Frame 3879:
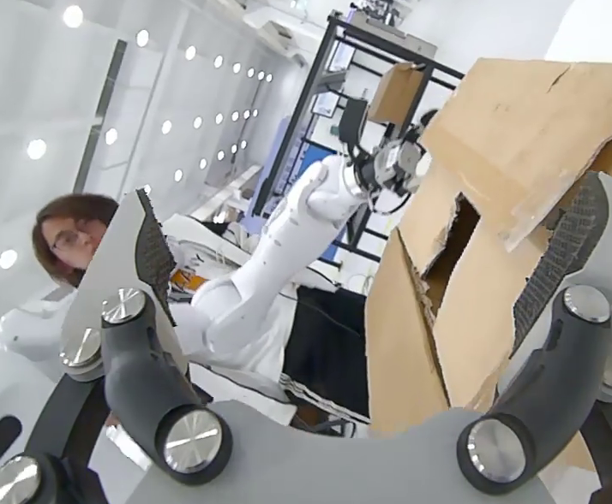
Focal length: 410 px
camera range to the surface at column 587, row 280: 75 mm
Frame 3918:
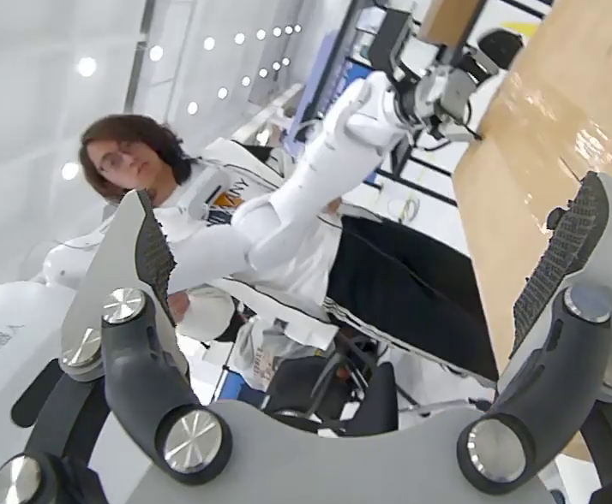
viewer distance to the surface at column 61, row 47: 2962 mm
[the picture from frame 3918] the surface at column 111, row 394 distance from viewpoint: 79 mm
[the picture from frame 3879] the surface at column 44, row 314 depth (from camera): 648 mm
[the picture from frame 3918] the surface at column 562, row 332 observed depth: 70 mm
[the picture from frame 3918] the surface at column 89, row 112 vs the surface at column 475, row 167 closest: the surface at column 475, row 167
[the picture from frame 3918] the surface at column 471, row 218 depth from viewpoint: 420 mm
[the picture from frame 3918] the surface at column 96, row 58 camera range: 3268 mm
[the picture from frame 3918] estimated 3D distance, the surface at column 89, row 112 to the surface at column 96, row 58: 466 mm
